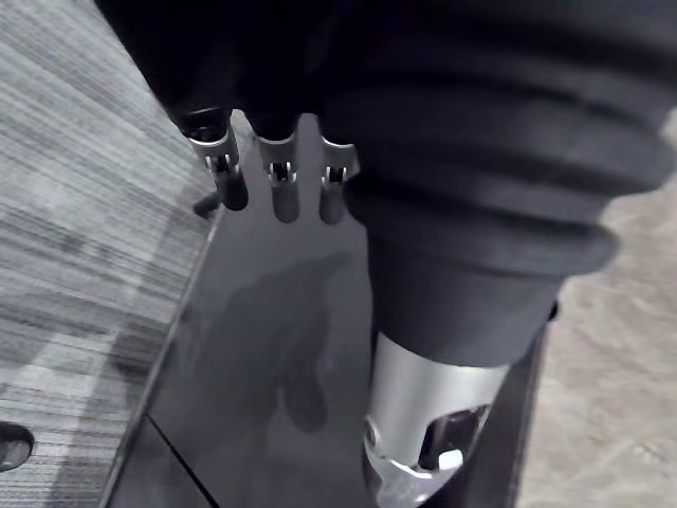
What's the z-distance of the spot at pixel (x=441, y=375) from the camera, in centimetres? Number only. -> 7.1
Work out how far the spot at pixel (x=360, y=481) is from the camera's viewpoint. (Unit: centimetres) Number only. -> 14.6
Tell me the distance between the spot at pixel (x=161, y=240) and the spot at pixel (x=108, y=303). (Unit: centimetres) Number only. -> 13.4
